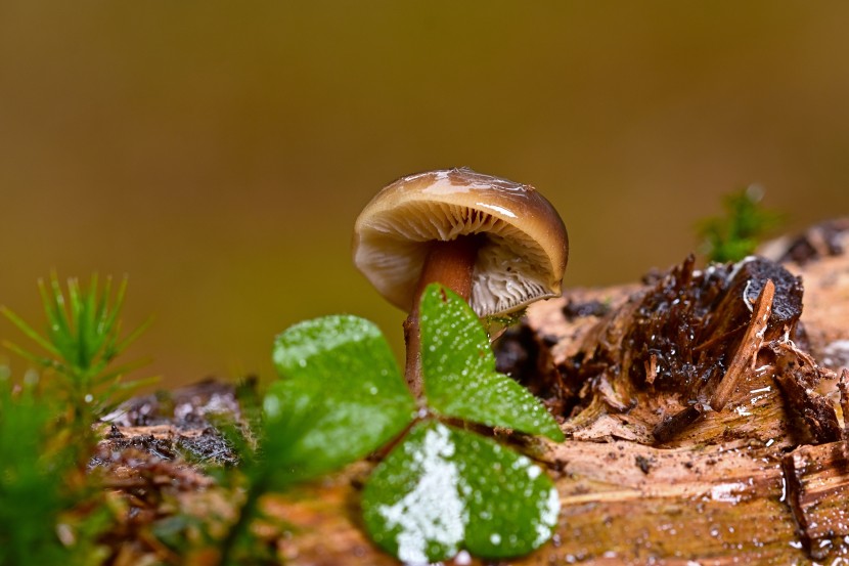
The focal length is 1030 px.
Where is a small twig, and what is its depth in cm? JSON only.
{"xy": [746, 347], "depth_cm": 12.6}
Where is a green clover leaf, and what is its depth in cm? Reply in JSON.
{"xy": [458, 498], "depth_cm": 9.9}
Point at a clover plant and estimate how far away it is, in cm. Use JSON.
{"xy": [434, 444], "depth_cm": 10.1}
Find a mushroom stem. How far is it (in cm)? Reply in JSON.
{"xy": [447, 274], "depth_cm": 14.2}
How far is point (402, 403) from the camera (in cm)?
10.3
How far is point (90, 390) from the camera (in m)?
0.106
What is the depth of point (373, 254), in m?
0.152
